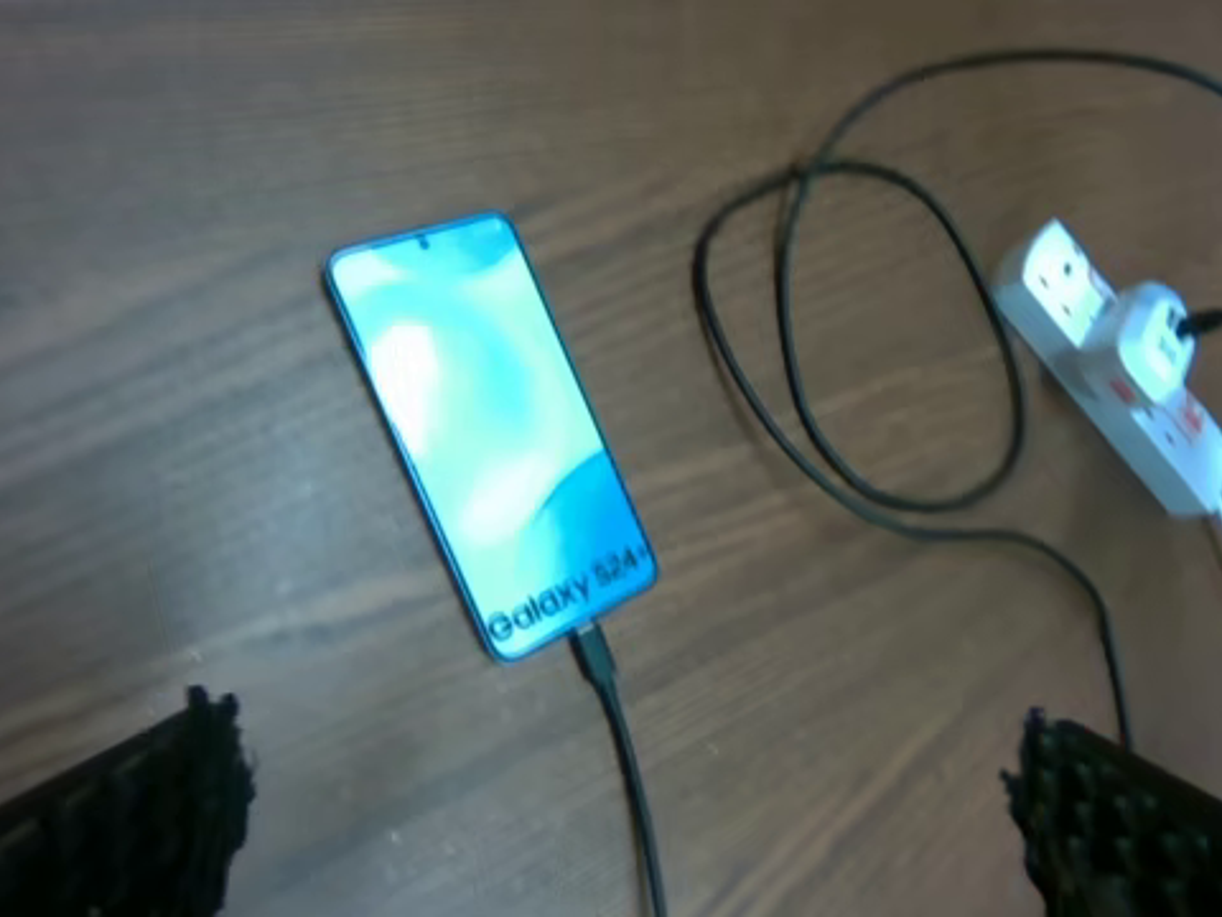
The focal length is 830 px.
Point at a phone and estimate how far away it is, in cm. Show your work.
Position in the image: (436, 291)
Edge pixels: (411, 233), (577, 622)
Size in the image = sqrt((577 - 411)^2 + (622 - 233)^2) = 423 px
Actual size ≈ 15.5 cm
Distance = focal length * actual size / size in the image = 830 * 15.5 / 423 = 30.4 cm
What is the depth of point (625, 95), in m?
0.37
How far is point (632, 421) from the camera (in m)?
0.34
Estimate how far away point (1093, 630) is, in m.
0.47
